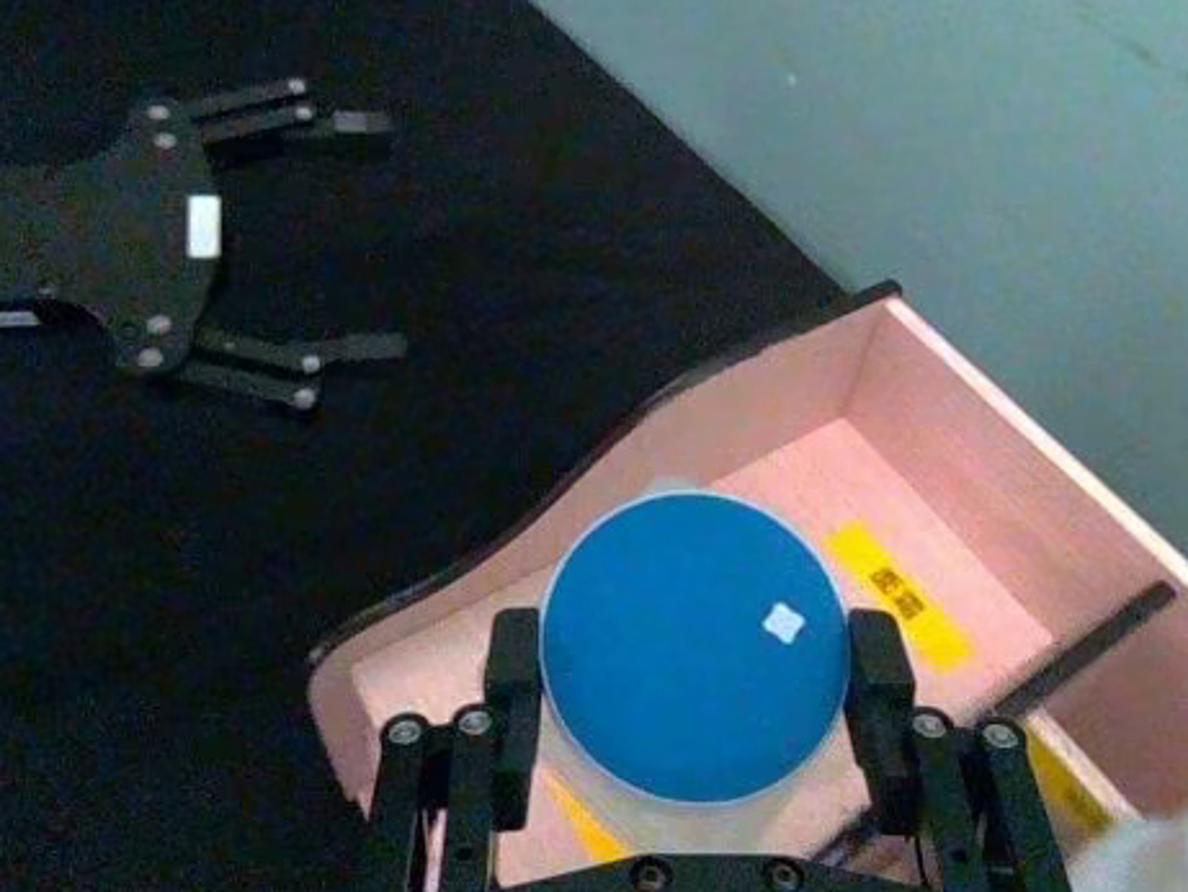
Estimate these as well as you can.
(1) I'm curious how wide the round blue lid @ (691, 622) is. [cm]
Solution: 4.6 centimeters
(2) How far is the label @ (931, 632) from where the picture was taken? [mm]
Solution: 283 millimeters
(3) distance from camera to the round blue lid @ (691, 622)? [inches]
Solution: 6.1 inches
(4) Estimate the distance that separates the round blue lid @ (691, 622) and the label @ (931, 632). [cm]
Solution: 15.3 centimeters
